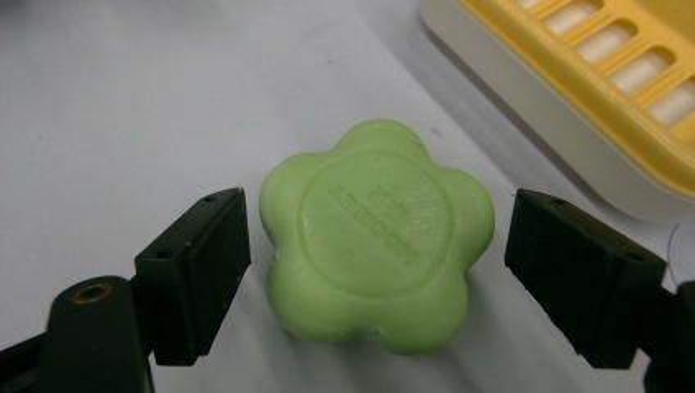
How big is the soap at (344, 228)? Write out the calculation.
Physical span: about 6.0 cm
Edge pixels: (260, 217), (486, 249)
Span in pixels = sqrt((486 - 260)^2 + (249 - 217)^2) = 228 px
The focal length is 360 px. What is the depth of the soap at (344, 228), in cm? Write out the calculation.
Distance from the camera = focal length * physical span / span in pixels = 360 * 6.0 / 228 = 9.5 cm
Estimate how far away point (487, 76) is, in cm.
13.1
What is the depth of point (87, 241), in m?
0.12
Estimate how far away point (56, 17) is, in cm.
16.4
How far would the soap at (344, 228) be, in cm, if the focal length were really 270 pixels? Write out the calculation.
Distance from the camera = focal length * physical span / span in pixels = 270 * 6.0 / 228 = 7.1 cm
